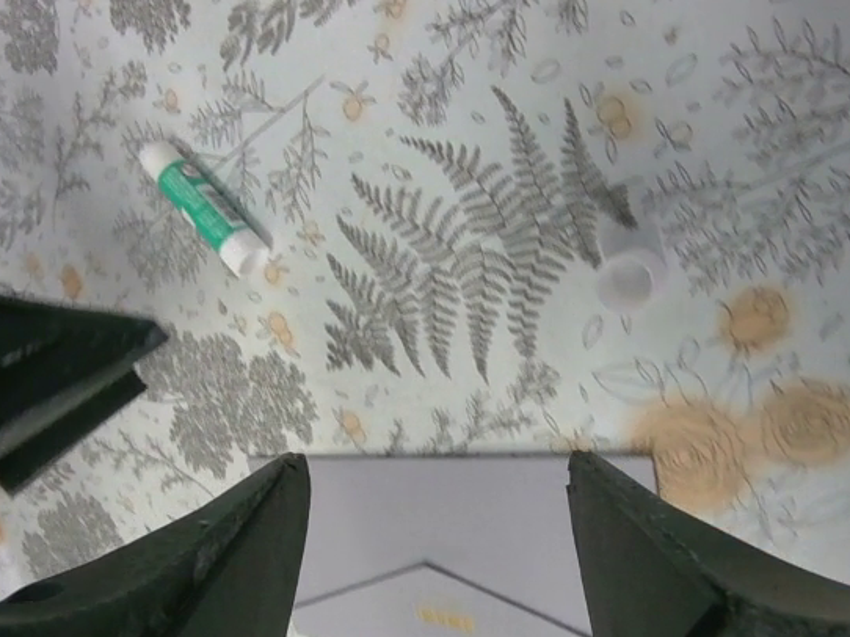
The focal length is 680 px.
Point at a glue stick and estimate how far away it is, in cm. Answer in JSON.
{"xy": [196, 196], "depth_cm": 31.7}
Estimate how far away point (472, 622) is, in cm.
32.2
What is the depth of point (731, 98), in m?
0.21
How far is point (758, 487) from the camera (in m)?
0.24
